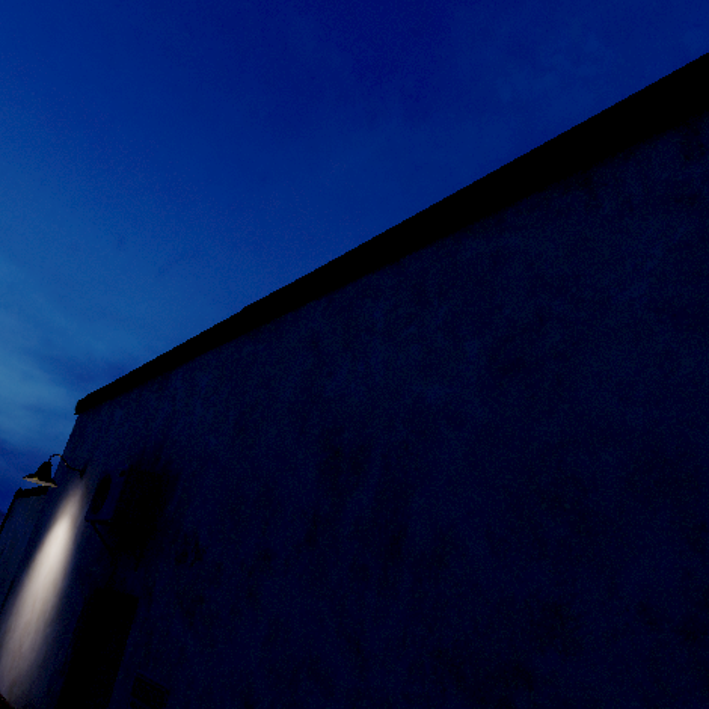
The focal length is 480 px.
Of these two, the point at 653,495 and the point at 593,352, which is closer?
the point at 653,495

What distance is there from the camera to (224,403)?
15.2 ft

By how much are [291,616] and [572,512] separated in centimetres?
176

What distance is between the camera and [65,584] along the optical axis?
5489 millimetres

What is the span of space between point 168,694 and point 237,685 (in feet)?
2.75

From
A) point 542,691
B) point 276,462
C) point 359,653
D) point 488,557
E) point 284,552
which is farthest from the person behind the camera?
point 276,462

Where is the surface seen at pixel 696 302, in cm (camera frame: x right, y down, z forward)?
(138, -21, 214)

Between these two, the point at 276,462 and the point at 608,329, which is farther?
the point at 276,462

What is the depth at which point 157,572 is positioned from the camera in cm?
414

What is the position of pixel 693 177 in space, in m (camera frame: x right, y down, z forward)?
(1.52, -0.80, 2.40)

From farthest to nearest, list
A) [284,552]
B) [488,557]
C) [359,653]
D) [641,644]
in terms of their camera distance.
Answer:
[284,552]
[359,653]
[488,557]
[641,644]

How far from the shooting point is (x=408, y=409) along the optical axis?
2954 mm

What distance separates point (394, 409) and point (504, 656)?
1397 mm

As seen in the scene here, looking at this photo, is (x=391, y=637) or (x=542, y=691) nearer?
(x=542, y=691)

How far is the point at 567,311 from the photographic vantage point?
8.28ft

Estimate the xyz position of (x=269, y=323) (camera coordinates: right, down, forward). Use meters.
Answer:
(-0.86, -0.29, 4.68)

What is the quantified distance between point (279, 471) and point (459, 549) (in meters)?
1.61

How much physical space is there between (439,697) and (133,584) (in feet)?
11.2

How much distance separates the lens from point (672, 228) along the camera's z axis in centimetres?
235

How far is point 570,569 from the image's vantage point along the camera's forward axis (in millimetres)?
2000

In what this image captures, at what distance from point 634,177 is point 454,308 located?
1.09m

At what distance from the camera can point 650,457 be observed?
200 centimetres

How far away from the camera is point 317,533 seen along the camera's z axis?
119 inches
